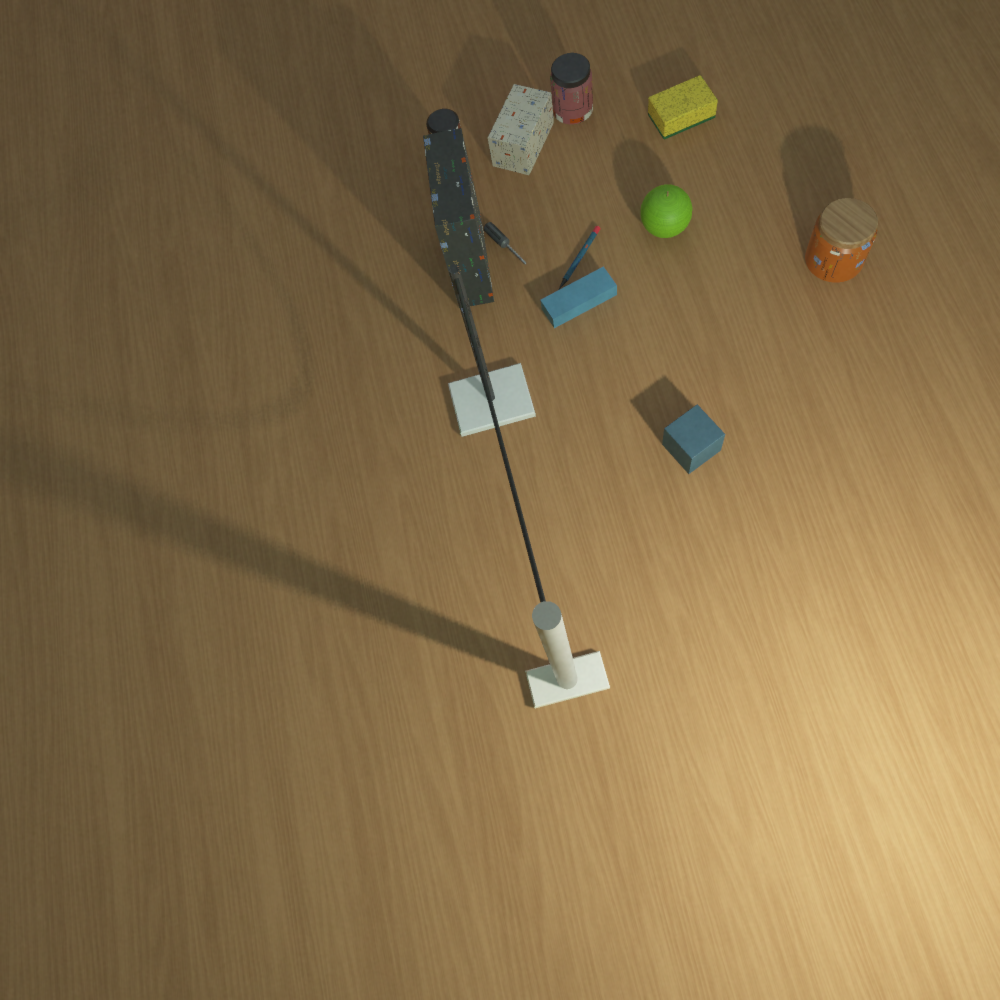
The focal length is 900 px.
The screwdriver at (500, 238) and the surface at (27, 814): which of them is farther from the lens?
screwdriver at (500, 238)
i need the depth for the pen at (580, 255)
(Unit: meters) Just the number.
1.47
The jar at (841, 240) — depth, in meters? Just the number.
1.32
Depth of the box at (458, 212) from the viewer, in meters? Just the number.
1.28
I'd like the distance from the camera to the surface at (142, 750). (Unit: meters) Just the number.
1.29
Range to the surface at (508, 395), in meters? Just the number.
1.39
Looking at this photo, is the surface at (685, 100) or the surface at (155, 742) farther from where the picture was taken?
surface at (685, 100)
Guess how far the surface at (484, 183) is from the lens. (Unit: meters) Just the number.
1.55
